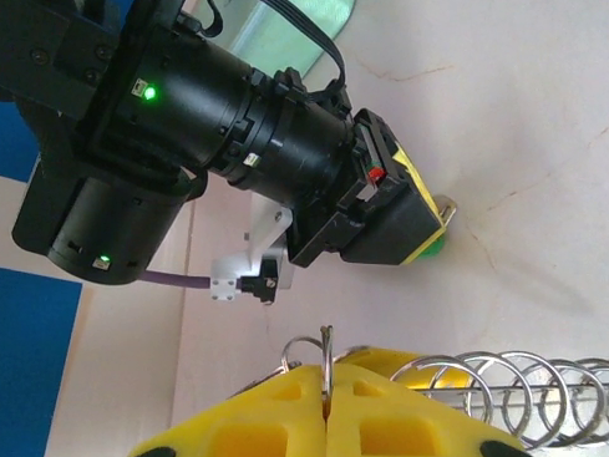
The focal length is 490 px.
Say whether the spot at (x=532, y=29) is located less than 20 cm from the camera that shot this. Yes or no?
no

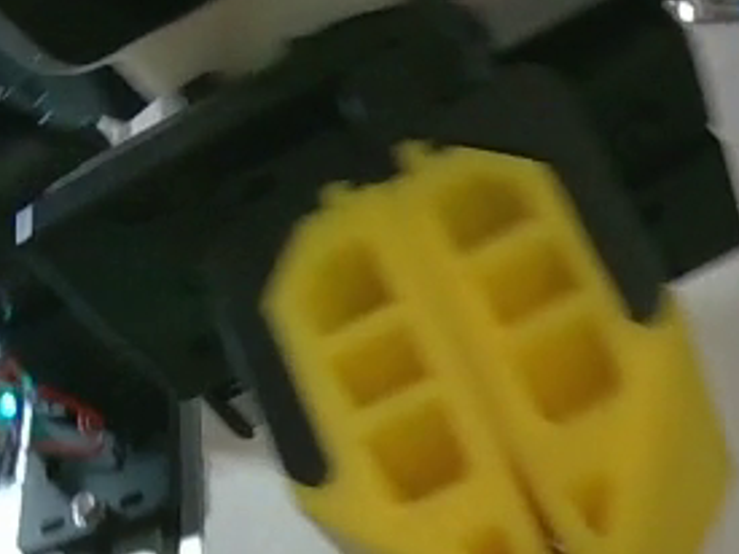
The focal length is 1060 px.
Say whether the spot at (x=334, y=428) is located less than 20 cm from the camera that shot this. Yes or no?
yes

